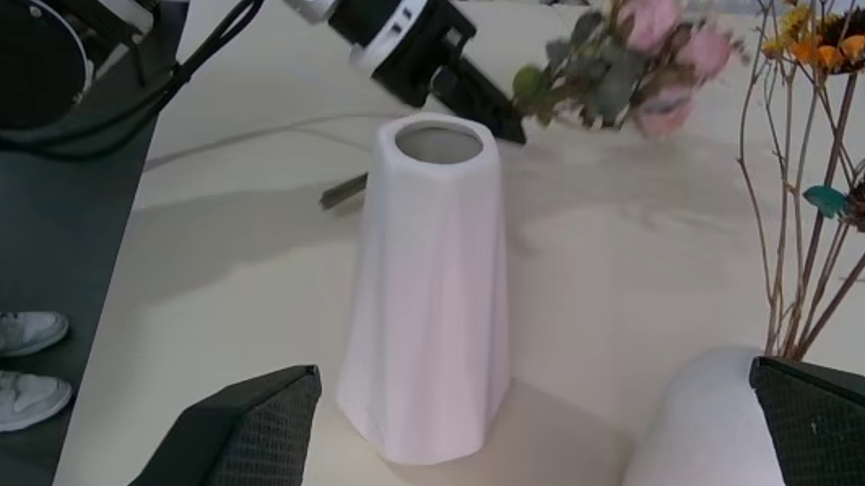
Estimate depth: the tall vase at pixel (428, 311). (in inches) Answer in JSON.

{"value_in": 9.9}

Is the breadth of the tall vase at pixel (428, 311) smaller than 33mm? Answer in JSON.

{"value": false}

